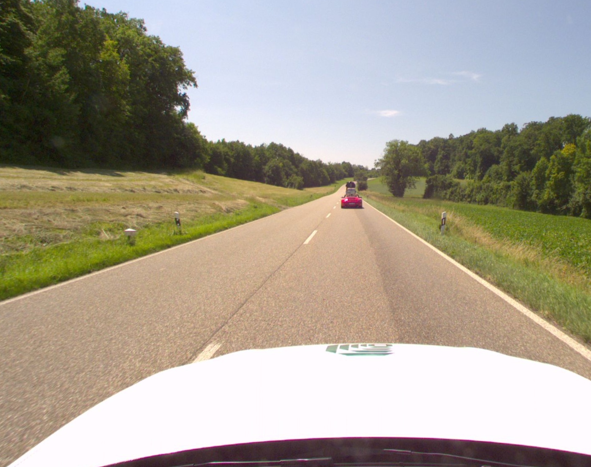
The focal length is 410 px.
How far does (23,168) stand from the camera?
32333 mm

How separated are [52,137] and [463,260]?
134ft

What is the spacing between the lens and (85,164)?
152 ft

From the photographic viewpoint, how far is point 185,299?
6361mm

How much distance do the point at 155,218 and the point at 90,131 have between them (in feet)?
115

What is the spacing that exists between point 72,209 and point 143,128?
71305mm

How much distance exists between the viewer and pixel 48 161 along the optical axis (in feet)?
132

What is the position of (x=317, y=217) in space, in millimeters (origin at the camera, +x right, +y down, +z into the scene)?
(1484, -1012, 24510)

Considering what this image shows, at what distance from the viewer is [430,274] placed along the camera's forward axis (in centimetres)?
723

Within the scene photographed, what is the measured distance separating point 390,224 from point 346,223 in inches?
79.2

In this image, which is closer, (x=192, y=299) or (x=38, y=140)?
(x=192, y=299)

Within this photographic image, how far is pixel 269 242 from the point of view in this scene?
12.8 meters

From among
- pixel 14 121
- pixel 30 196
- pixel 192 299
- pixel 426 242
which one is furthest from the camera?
pixel 14 121

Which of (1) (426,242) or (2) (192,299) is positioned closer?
(2) (192,299)

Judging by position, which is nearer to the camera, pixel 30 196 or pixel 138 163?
pixel 30 196

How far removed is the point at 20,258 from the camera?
1080 cm

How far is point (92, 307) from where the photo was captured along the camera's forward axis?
20.4 ft

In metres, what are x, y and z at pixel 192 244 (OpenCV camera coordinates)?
(-2.91, 0.29, 12.80)

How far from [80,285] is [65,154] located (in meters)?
39.1

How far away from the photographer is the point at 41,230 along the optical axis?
12794mm

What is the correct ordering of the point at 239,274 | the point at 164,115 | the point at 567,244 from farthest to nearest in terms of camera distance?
the point at 164,115 → the point at 567,244 → the point at 239,274

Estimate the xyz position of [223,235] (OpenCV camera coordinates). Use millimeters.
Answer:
(-2439, 23, 15292)

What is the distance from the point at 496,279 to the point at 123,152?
60.8 metres
